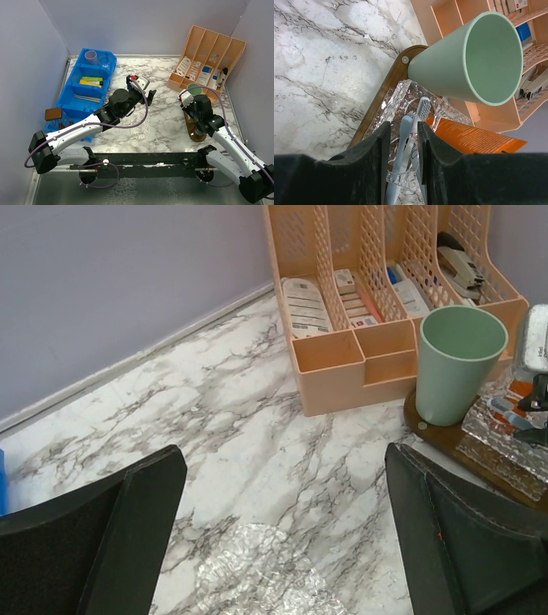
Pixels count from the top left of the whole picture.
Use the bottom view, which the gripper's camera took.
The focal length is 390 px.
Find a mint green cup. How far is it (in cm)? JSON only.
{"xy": [460, 364], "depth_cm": 37.7}
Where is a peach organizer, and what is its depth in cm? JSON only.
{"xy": [378, 280], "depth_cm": 61.9}
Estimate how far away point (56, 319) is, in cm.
54.8
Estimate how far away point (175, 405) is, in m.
0.570
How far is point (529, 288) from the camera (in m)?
0.651
